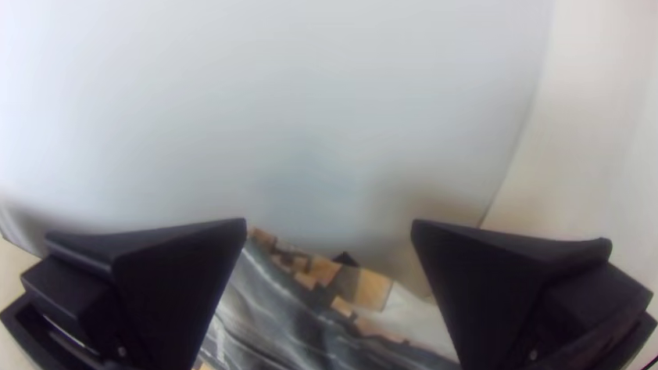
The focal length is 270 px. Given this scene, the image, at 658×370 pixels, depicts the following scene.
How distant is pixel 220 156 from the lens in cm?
40.8

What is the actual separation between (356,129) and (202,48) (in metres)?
0.263

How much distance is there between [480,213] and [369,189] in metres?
0.334

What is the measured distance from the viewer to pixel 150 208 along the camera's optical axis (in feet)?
1.466

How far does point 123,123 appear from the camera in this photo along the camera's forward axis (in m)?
0.345

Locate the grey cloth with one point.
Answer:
(287, 321)

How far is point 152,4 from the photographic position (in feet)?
0.816

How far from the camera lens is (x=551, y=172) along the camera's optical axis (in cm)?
45.0

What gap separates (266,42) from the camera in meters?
0.317

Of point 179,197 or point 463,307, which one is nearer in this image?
point 463,307

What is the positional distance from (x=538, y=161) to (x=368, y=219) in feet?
1.359

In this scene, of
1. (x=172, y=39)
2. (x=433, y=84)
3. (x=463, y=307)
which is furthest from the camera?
(x=433, y=84)

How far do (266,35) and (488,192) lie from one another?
572 mm

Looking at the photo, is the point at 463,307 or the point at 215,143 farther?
the point at 215,143

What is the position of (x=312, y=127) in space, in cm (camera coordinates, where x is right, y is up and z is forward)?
(-2.6, 8.8, 40.2)

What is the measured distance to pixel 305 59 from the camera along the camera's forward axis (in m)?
0.338

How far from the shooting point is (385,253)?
0.605 meters

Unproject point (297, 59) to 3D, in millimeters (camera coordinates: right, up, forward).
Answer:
(-44, 171, 337)
